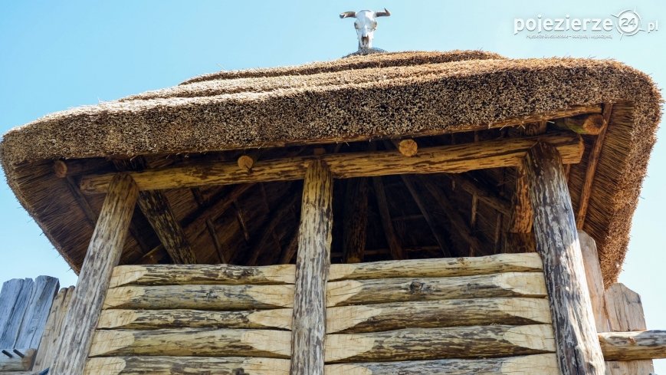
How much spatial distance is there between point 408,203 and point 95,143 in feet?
13.7

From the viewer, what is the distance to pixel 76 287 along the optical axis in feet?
12.4

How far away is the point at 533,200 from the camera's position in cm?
375

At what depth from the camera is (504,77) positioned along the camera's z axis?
3539 mm

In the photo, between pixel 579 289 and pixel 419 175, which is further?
pixel 419 175

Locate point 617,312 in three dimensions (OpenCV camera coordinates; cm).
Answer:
(202, 89, 380)

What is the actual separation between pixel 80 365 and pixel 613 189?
4.06 metres

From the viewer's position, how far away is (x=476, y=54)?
18.9ft

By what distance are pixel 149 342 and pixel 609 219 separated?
371 cm

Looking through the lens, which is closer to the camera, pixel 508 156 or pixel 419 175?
pixel 508 156

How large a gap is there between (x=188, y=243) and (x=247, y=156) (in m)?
1.36

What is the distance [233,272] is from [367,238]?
370 centimetres

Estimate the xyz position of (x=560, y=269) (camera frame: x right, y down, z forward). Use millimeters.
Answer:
(1441, 519, 3395)

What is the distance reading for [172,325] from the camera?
3.65 m

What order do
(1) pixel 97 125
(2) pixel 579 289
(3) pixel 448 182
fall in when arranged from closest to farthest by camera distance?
(2) pixel 579 289
(1) pixel 97 125
(3) pixel 448 182

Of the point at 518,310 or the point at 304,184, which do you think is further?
the point at 304,184

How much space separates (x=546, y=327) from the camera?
3281 millimetres

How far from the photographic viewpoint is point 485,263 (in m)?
3.61

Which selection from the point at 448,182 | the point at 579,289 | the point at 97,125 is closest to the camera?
the point at 579,289

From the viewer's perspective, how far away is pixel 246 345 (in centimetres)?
348

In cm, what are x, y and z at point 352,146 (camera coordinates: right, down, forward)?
(20, -42, 551)

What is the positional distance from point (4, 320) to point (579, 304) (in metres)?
4.59

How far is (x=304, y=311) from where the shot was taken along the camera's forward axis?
11.4 ft
